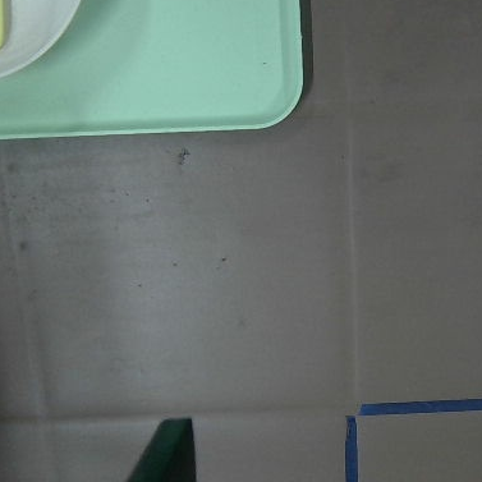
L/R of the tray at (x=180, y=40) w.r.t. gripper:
left
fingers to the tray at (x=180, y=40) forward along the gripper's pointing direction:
10.7 inches
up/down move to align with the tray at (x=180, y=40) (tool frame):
up: 6.1 inches
